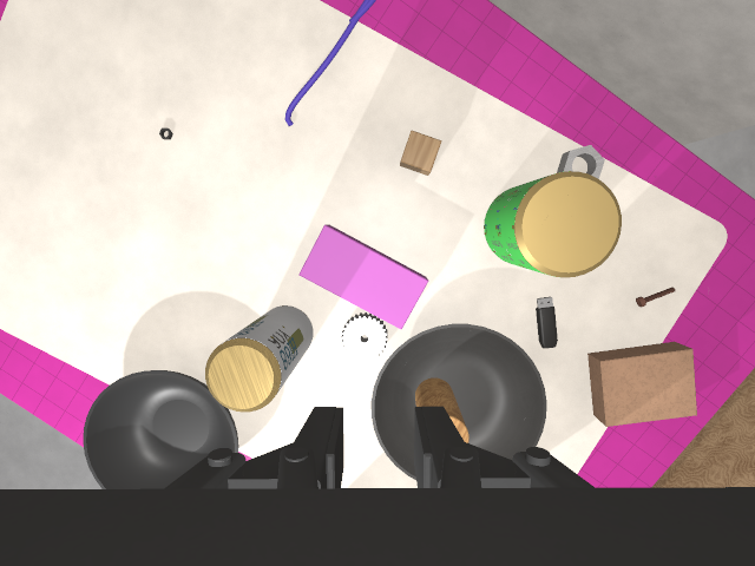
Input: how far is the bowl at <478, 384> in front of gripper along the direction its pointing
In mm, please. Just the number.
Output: 299
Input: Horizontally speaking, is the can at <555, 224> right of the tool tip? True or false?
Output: true
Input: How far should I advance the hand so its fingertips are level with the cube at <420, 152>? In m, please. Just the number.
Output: 0.280
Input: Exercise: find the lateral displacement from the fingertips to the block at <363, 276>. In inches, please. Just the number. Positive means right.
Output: -0.5
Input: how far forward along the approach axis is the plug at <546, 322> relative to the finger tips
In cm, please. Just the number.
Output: 29.3
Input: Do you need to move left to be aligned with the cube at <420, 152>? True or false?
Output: false
